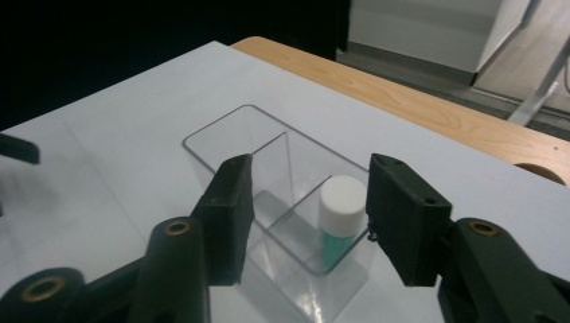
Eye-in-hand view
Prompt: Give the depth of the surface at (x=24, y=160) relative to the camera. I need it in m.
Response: 0.28 m

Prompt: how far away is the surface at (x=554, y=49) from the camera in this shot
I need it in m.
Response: 1.64 m

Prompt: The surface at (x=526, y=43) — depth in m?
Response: 1.72 m

